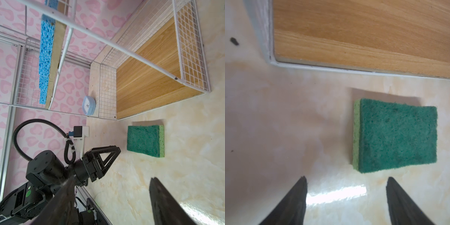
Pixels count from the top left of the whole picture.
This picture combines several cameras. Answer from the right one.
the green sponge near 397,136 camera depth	136 mm
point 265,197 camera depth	112 mm
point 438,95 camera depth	192 mm
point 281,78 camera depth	119 mm
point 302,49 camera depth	115 mm
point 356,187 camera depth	139 mm
